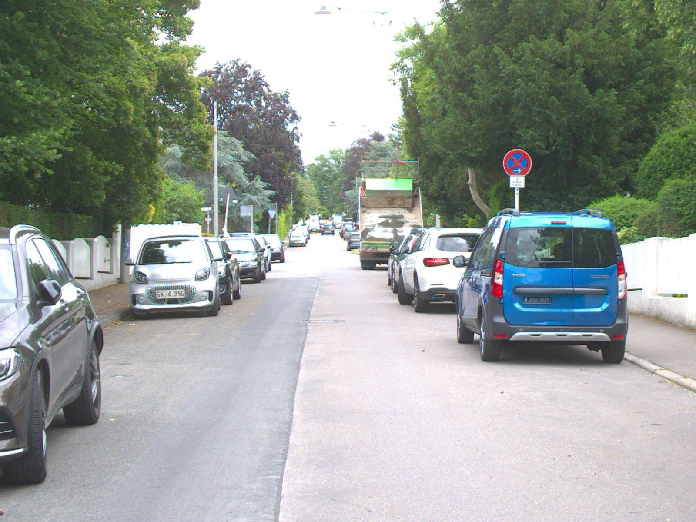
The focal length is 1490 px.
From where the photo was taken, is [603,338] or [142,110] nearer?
[603,338]

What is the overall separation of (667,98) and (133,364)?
29343mm

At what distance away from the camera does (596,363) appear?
18005mm

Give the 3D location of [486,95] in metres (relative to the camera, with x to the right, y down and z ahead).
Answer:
(4.07, -4.83, 43.63)

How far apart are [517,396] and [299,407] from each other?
2306 millimetres

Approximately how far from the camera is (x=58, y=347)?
9169mm

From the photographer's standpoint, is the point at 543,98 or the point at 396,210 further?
the point at 396,210

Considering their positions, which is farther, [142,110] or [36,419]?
[142,110]

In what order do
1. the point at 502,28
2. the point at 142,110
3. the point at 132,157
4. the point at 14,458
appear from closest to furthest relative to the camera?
1. the point at 14,458
2. the point at 142,110
3. the point at 132,157
4. the point at 502,28

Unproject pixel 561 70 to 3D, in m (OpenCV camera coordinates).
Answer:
(5.79, -5.13, 40.30)

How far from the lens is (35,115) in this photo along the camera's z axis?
24.7m

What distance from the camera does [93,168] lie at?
33.3m

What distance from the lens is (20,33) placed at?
77.7 feet

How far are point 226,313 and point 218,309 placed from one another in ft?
0.58

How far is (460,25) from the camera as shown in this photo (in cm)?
4611

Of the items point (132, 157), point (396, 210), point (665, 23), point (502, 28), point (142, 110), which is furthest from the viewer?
point (396, 210)

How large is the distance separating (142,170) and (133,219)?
4311 millimetres

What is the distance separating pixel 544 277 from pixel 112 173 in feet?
61.5

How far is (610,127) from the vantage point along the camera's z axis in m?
41.7

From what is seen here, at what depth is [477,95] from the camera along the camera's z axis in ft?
142

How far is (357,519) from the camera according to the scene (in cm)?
813

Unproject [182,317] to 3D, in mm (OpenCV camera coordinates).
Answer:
(-3172, 1070, 28531)

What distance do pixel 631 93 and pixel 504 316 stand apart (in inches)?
1072
